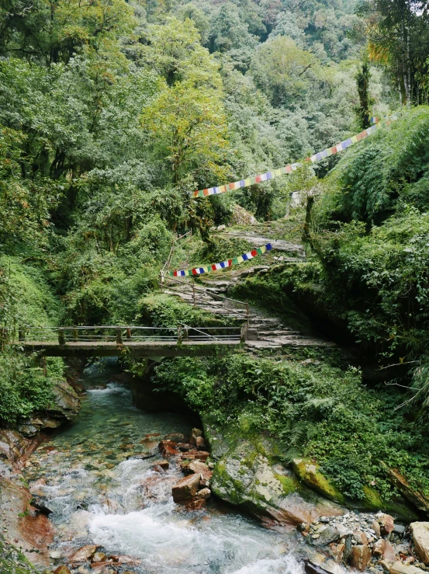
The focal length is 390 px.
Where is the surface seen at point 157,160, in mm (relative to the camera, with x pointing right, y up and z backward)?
(-2872, 6327, -19266)

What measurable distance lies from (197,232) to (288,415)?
1310cm

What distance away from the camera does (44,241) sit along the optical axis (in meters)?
12.8

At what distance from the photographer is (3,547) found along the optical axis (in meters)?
5.52

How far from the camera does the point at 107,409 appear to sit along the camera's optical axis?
1314 centimetres

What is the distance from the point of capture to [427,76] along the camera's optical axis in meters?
12.0

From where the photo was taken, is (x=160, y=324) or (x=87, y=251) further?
(x=87, y=251)

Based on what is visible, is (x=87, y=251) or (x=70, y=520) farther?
(x=87, y=251)

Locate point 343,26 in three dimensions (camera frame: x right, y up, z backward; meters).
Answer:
(14.92, 30.12, -44.62)

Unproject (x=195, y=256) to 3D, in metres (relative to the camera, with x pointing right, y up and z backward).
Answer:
(-0.90, 1.40, -17.84)

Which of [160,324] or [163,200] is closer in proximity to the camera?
[160,324]

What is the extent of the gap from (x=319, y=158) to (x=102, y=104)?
13.6 metres

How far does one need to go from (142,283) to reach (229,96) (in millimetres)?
18953

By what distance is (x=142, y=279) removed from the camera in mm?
14742

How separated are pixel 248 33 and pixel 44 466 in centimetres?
4654

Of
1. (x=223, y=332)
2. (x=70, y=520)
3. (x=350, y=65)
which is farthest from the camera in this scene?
(x=350, y=65)

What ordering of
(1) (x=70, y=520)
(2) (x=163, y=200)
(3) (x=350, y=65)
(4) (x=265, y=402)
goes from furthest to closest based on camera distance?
(3) (x=350, y=65) > (2) (x=163, y=200) > (4) (x=265, y=402) > (1) (x=70, y=520)

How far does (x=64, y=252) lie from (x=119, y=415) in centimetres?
903

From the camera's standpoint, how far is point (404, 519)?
6.73 m

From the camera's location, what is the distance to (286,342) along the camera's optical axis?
1111 cm

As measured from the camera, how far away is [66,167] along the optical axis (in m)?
20.3

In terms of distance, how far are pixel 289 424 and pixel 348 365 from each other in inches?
104

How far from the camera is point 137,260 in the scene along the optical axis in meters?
15.9
